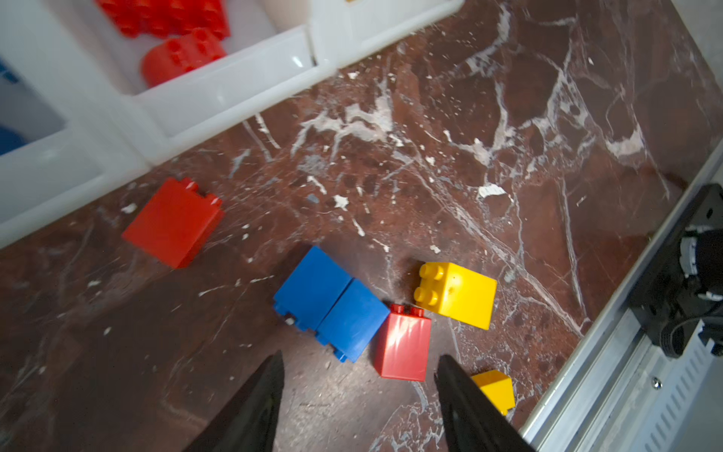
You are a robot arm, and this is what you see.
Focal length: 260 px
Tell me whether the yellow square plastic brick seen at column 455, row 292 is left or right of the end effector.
right

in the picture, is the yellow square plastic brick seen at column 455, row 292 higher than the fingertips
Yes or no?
yes

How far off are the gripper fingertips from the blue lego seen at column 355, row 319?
~2.7in

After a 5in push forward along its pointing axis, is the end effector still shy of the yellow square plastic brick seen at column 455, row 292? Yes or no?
no

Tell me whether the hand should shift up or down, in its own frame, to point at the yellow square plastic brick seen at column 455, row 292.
down

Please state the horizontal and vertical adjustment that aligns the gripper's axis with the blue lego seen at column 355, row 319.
left by 0.1in, then down by 1.4in

